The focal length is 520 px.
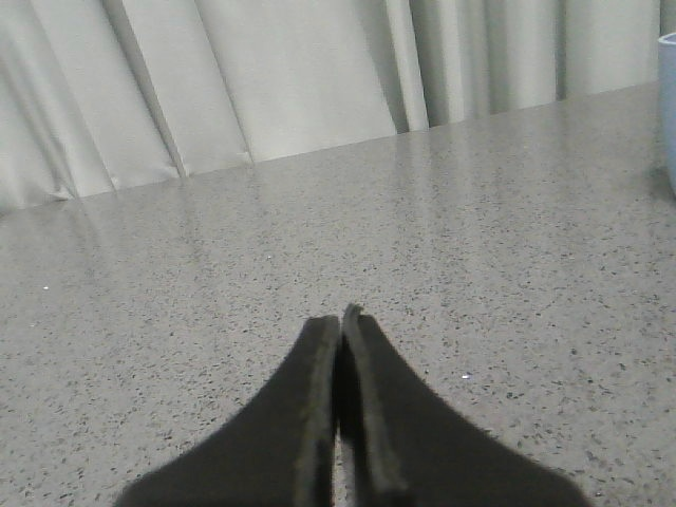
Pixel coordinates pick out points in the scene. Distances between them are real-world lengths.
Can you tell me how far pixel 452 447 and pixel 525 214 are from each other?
1.119 ft

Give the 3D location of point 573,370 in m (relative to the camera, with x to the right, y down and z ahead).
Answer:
(0.102, 0.061, 0.226)

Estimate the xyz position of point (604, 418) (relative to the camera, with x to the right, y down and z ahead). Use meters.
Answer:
(0.102, 0.072, 0.200)

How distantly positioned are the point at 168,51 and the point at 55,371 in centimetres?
41.2

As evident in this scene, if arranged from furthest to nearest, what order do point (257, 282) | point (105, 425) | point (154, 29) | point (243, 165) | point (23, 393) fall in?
point (243, 165)
point (154, 29)
point (257, 282)
point (23, 393)
point (105, 425)

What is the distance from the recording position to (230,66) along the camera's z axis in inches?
24.74

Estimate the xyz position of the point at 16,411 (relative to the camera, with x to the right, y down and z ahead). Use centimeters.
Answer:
(-17.1, 9.6, 27.6)

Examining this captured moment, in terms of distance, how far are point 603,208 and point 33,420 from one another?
0.374m

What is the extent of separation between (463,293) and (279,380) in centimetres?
22.8

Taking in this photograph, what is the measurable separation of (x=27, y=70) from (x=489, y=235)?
22.09 inches

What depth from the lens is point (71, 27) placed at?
1.901ft

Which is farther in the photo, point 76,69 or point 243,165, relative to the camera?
point 243,165

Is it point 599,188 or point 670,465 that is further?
point 599,188

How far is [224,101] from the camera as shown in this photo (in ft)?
2.100

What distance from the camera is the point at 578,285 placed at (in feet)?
0.936

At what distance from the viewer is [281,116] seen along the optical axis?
651mm

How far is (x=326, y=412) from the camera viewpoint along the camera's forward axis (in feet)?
0.280

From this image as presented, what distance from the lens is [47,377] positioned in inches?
11.84

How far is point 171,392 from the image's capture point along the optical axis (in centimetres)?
26.6

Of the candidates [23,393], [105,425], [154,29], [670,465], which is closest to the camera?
[670,465]

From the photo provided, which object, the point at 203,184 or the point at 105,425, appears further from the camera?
the point at 203,184

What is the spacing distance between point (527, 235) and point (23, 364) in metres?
0.332

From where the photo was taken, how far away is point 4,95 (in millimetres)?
610
